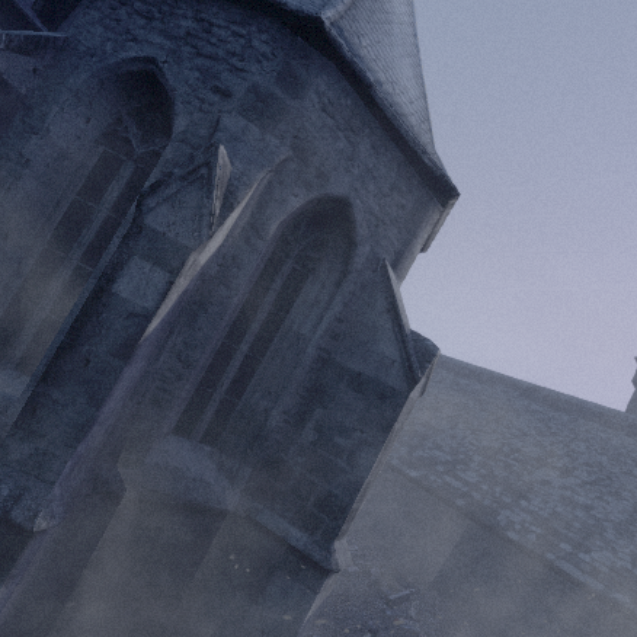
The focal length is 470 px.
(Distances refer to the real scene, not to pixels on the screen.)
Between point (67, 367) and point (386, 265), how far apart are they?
13.5ft

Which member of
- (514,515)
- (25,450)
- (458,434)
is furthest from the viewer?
(458,434)

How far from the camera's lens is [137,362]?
4.31 metres

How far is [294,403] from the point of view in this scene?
6246mm

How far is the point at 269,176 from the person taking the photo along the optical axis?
5.26 meters

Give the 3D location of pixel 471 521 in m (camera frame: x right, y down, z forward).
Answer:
(4.88, 6.45, 13.80)

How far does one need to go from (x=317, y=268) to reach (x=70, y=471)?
369cm

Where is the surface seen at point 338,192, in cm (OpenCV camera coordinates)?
(27, -152, 588)

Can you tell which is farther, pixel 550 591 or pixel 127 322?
pixel 550 591

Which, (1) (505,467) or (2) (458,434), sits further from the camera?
(2) (458,434)

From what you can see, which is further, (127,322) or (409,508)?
(409,508)

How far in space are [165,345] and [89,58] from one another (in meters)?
3.26

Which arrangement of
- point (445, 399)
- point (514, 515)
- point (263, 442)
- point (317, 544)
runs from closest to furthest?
1. point (317, 544)
2. point (263, 442)
3. point (514, 515)
4. point (445, 399)

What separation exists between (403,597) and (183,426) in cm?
888

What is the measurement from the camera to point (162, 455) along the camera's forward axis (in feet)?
17.8

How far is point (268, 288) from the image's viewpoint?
614cm

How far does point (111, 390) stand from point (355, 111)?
413cm

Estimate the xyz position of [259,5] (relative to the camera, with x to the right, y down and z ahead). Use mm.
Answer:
(-582, -3292, 5354)

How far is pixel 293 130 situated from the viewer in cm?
532

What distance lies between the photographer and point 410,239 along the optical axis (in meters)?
6.85

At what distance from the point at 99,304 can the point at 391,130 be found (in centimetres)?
410

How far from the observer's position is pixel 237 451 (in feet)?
19.8

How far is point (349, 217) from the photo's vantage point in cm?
613
